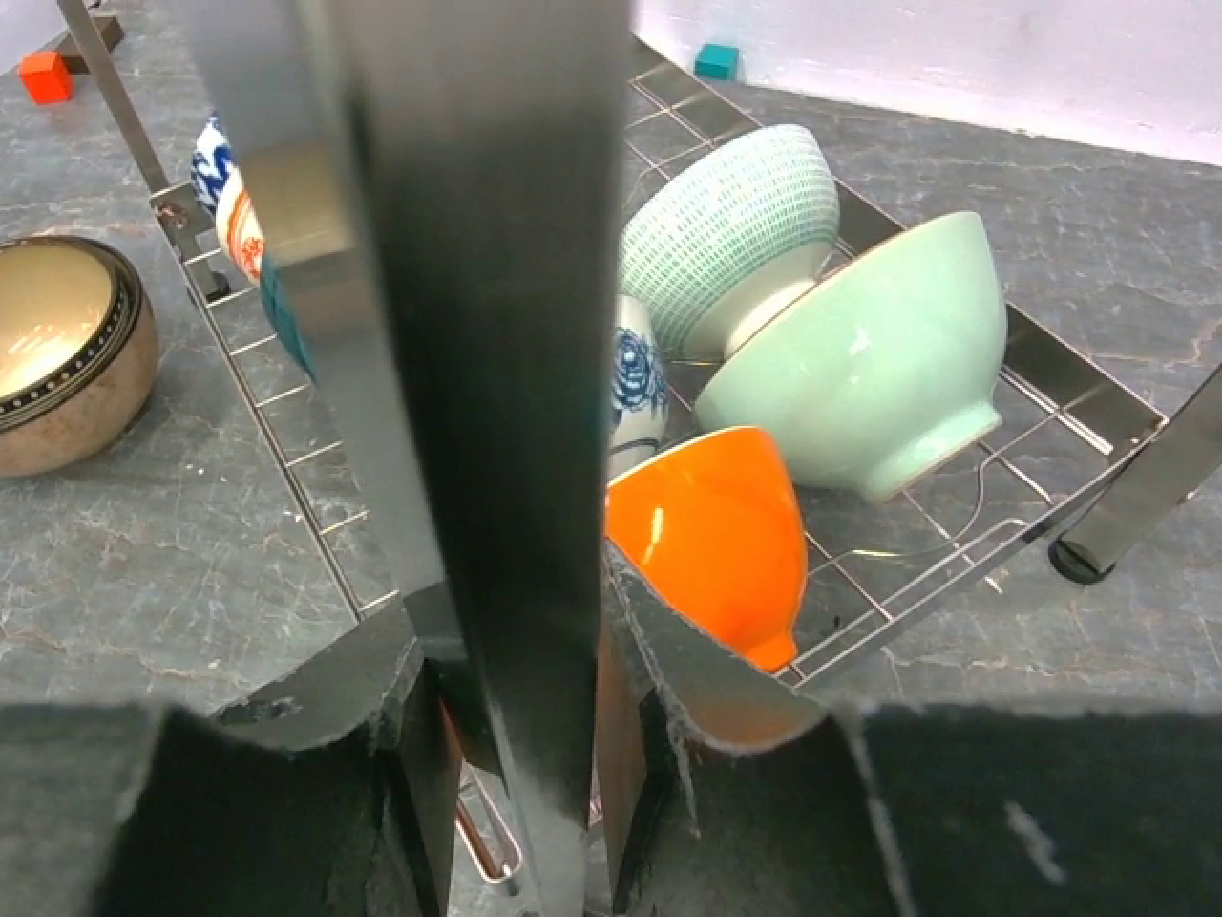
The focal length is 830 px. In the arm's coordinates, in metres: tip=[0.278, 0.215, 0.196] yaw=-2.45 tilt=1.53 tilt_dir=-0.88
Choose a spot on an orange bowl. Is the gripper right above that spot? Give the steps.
Orange bowl: pixel (705, 526)
Spot straight below the gripper: (568, 816)
Gap right in the picture ≈ 0.041 m
Gap up in the picture ≈ 0.035 m
Picture right, in the arm's axes = (cos(yaw), sin(yaw)) = (cos(-2.45), sin(-2.45)) = (-0.770, -0.638)
Picture up, in the arm's axes = (-sin(yaw), cos(yaw)) = (0.638, -0.770)
Move = gap right × picture right + gap up × picture up = 0.041 × (-0.770, -0.638) + 0.035 × (0.638, -0.770) = (-0.009, -0.053) m
Target = tip + move = (0.278, 0.215) + (-0.009, -0.053) = (0.269, 0.162) m
Distance to move = √((-0.009)² + (-0.053)²) = 0.054 m
Lined up (within 0.02 m)? 0.054 ≥ 0.02, so no
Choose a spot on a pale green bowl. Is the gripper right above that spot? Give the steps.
Pale green bowl: pixel (863, 377)
Spot straight below the gripper: (568, 816)
Gap right in the picture ≈ 0.099 m
Gap up in the picture ≈ 0.098 m
Picture right, in the arm's axes = (cos(yaw), sin(yaw)) = (cos(-2.45), sin(-2.45)) = (-0.770, -0.638)
Picture up, in the arm's axes = (-sin(yaw), cos(yaw)) = (0.638, -0.770)
Move = gap right × picture right + gap up × picture up = 0.099 × (-0.770, -0.638) + 0.098 × (0.638, -0.770) = (-0.014, -0.139) m
Target = tip + move = (0.278, 0.215) + (-0.014, -0.139) = (0.264, 0.076) m
Distance to move = √((-0.014)² + (-0.139)²) = 0.140 m
Lined up (within 0.02 m)? 0.140 ≥ 0.02, so no
